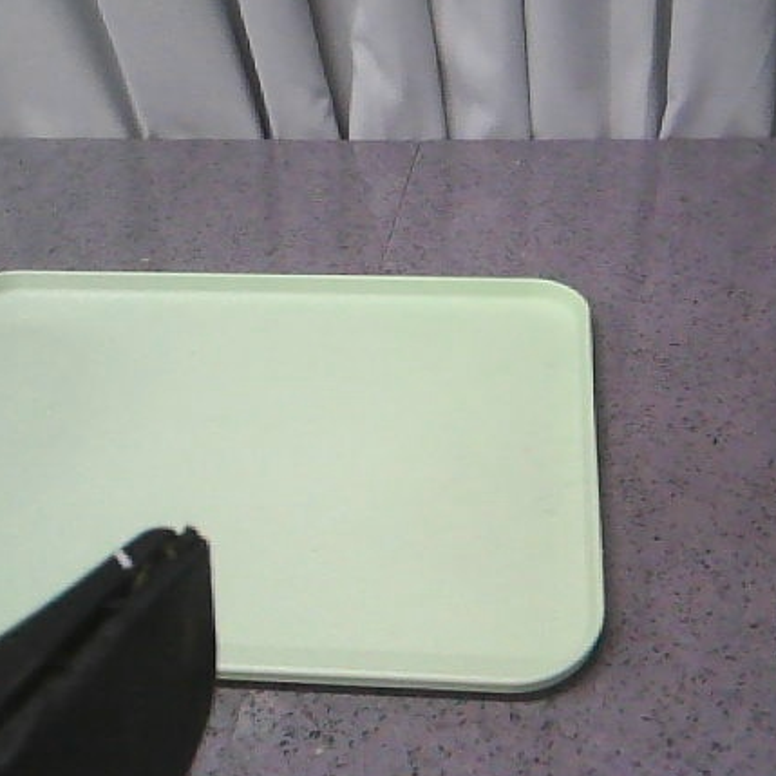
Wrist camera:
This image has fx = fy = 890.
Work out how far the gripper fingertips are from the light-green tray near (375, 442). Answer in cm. Looks like 30.9 cm.
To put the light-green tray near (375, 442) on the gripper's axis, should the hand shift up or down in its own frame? The gripper should go down.
